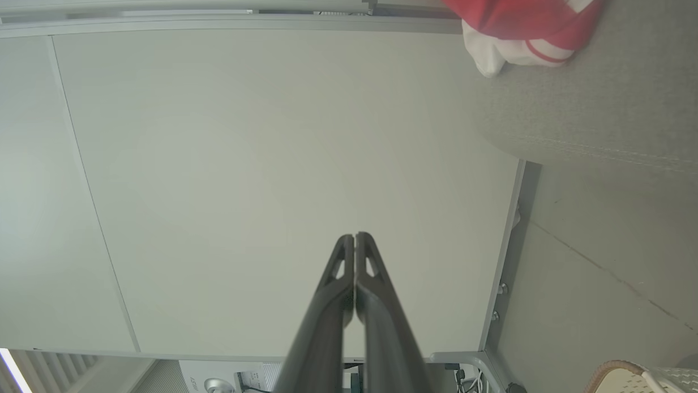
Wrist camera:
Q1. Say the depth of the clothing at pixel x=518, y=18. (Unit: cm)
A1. Looks like 19.1 cm.

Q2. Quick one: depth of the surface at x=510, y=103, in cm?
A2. Close to 29.2 cm.

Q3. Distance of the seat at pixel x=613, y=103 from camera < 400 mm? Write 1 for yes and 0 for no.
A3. 1

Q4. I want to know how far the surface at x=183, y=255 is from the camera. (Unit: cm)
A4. Somewhere near 76.0 cm.

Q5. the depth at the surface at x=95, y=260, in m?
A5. It's roughly 0.750 m from the lens.

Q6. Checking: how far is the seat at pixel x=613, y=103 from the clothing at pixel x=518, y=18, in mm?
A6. Roughly 86 mm in a straight line.

